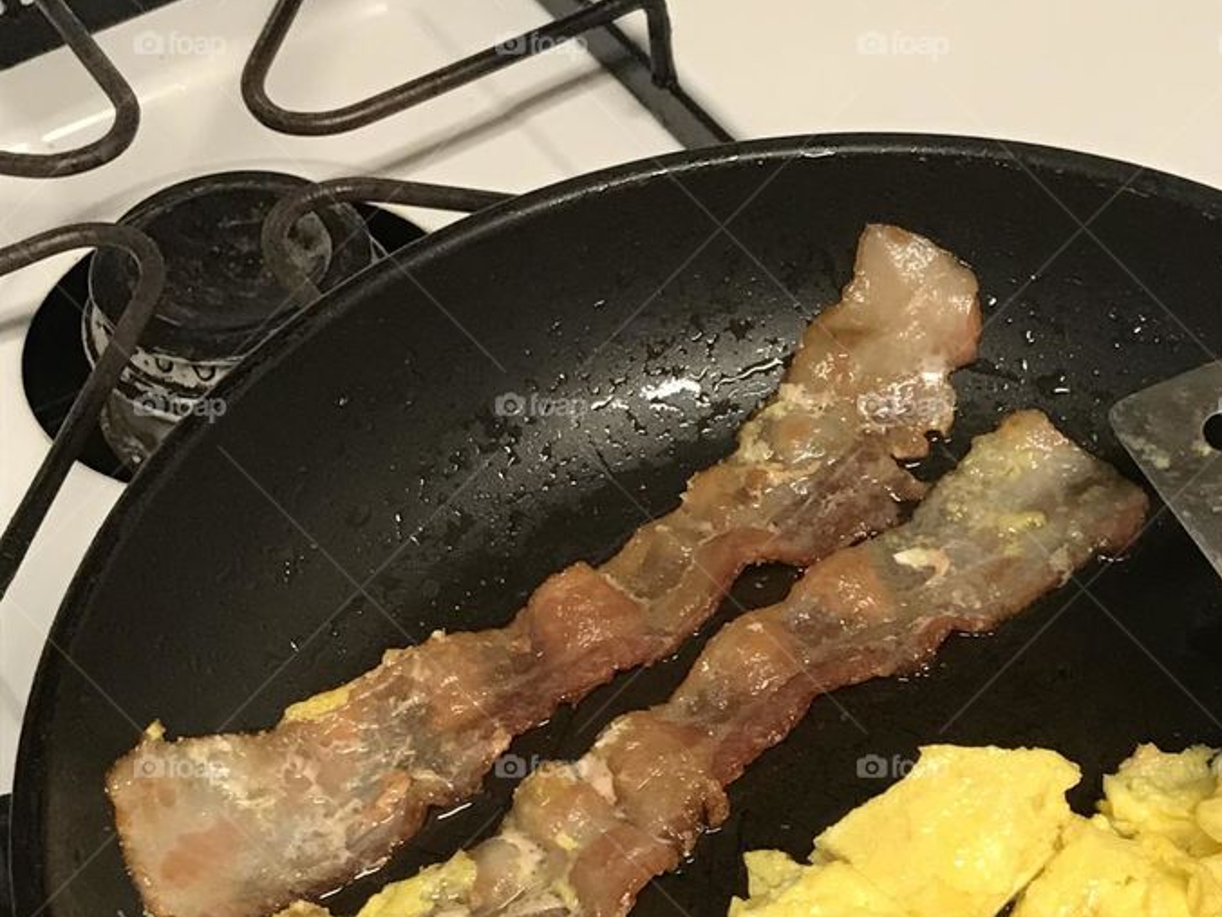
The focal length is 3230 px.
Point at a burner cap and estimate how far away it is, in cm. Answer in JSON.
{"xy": [208, 295], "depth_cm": 54.8}
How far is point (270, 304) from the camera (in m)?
0.551
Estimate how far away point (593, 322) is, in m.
0.576
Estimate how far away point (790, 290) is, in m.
0.584
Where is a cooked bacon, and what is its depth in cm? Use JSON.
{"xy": [660, 780], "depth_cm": 53.2}
